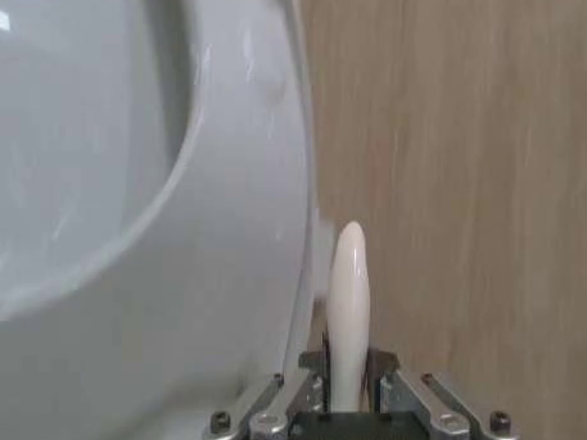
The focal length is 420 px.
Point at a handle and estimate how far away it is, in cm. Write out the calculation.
Pixel: (351, 291)
Edges: (326, 316), (370, 316)
Span in pixels = 370 - 326 = 44 px
Actual span ≈ 2.2 cm
Distance from the camera = focal length × actual span / span in pixels = 420 × 2.2 / 44 = 21.0 cm
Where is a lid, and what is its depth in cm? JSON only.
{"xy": [109, 178], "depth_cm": 24.8}
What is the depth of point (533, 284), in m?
0.460
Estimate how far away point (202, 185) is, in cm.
23.0
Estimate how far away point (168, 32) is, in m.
0.262
